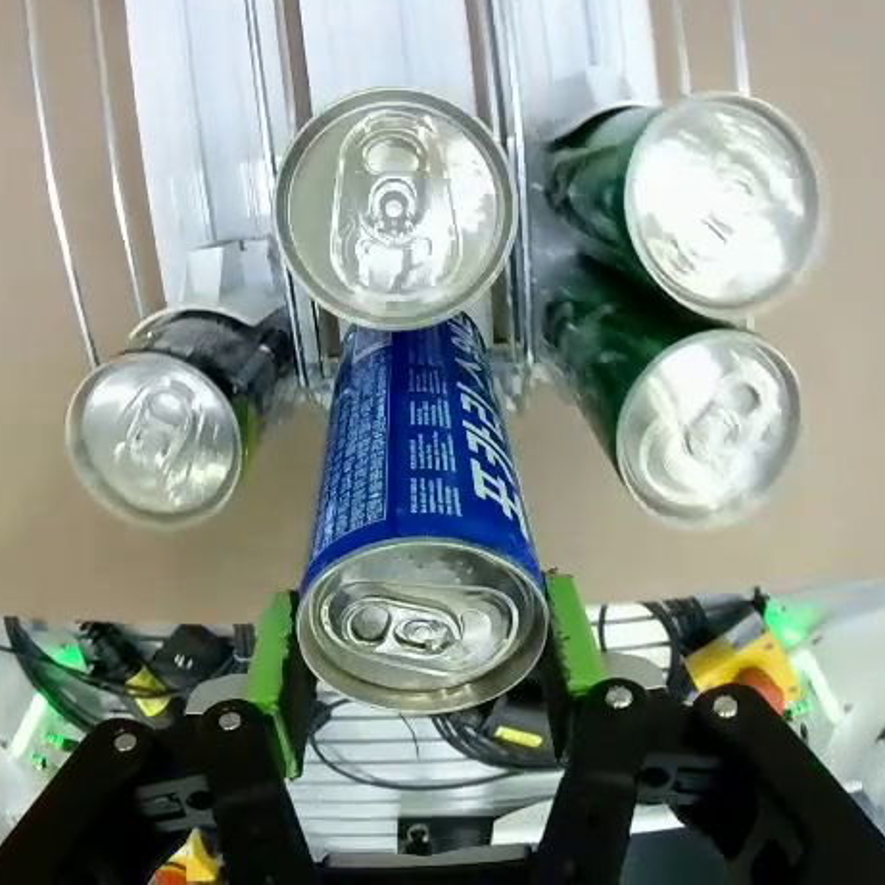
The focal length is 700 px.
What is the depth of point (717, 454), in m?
0.16
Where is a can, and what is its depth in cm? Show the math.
Position in the image: (394, 208)
Edge pixels: (275, 209), (517, 209)
Size in pixels = 517 - 275 = 242 px
True size ~ 5.1 cm
Distance from the camera = focal length * true size / size in pixels = 700 * 5.1 / 242 = 14.8 cm
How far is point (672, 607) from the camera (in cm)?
50.8
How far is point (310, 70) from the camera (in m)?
0.25
